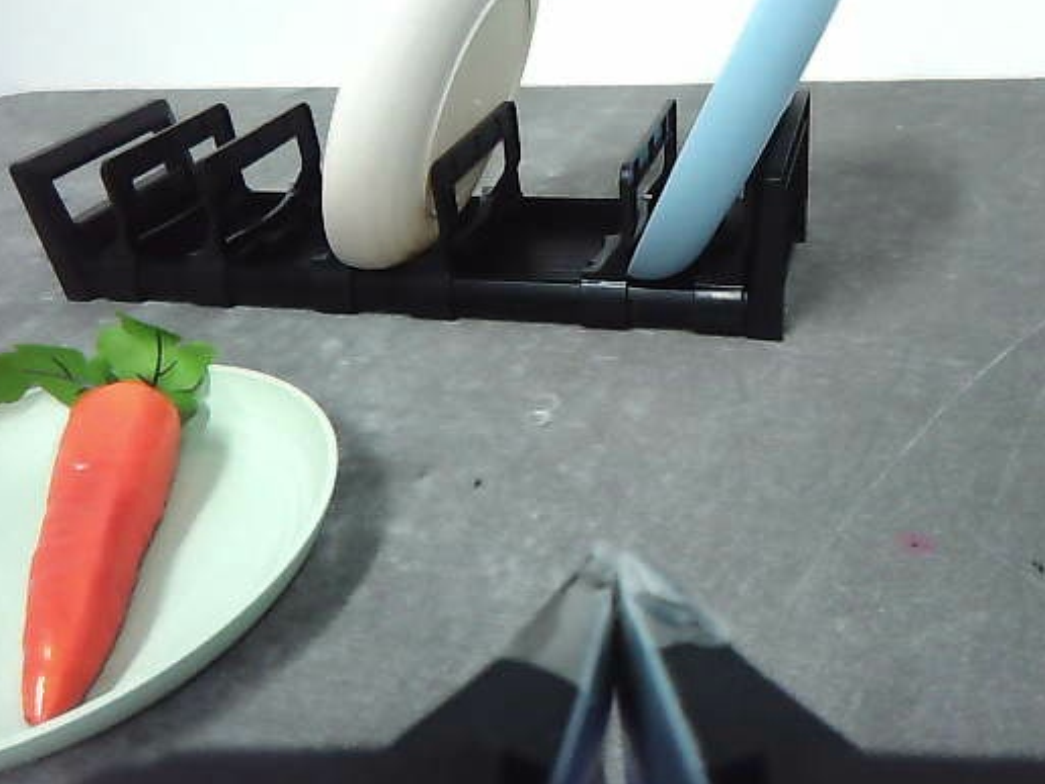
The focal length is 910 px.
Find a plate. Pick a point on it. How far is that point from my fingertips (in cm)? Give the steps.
Where the fingertips would meet: at (616, 574), depth ≈ 13.4 cm
Plate: at (752, 92), depth ≈ 33.2 cm
Ahead = object depth − fingertip depth = 33.2 − 13.4 = 19.8 cm
Right of the fingertips ≈ 4.9 cm
Down from the fingertips ≈ -13.7 cm
Distance = √(ahead² + right² + down²) = √(19.8² + 4.9² + (-13.7)²) = 24.6 cm
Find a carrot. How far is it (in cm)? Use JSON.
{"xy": [130, 396], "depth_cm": 34.0}
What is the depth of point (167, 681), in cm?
25.6
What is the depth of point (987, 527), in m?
0.30
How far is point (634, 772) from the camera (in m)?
0.11
